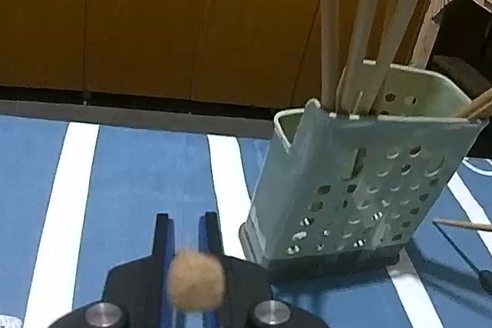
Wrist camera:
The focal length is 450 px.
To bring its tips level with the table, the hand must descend 14.6 cm.
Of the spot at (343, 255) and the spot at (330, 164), the spot at (343, 255) is lower.
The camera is 24.6 cm above the table.
